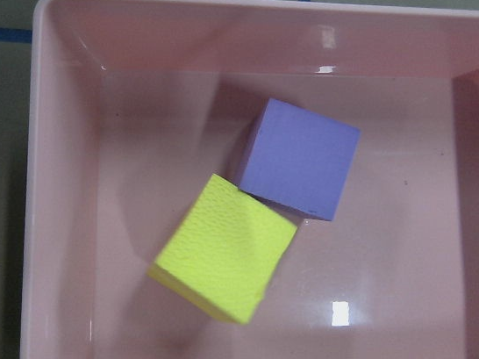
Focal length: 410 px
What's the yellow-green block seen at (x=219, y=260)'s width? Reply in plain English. Somewhere near 6.1 cm.
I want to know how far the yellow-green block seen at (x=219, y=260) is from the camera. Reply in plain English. The yellow-green block seen at (x=219, y=260) sits about 23.6 cm away.
